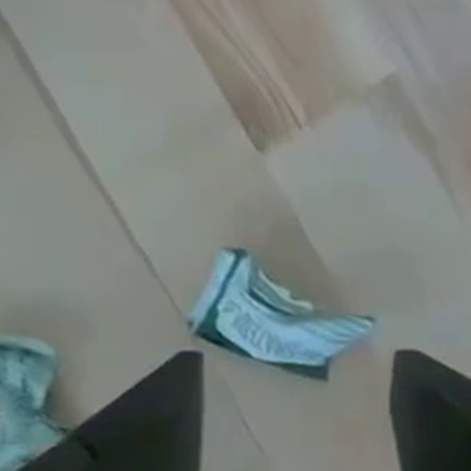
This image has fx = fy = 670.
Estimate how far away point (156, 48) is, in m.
0.188
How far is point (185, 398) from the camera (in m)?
0.086
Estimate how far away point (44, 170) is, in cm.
19.6
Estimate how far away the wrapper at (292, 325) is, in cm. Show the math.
Actual size ≈ 4.3 cm
Edge pixels: (205, 285), (344, 349)
Size in the image = √((344 - 205)² + (349 - 285)²) = 153 px
Depth = focal length × actual size / size in the image = 670 × 4.3 / 153 = 18.8 cm
